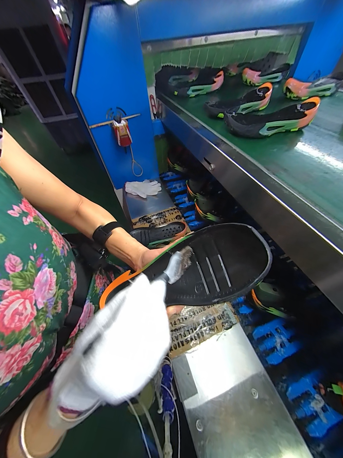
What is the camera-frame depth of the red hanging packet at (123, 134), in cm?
70.1
